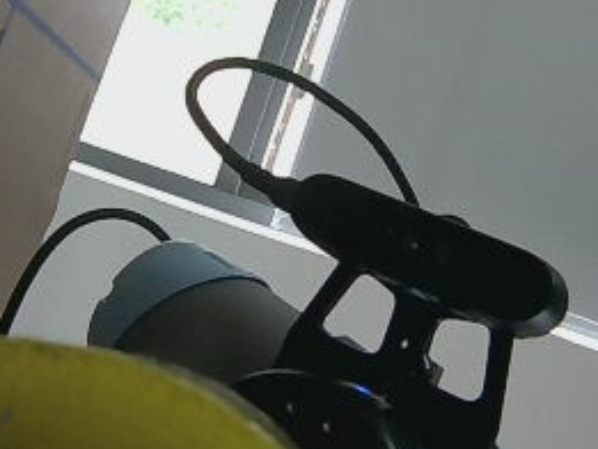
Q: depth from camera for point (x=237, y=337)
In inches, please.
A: 16 inches
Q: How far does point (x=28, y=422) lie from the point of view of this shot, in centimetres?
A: 9 centimetres
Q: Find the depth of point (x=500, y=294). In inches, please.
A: 12 inches
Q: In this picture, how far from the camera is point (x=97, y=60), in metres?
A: 1.35 metres
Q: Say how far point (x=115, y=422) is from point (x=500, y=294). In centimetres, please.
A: 23 centimetres
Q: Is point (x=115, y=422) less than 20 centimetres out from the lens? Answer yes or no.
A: yes
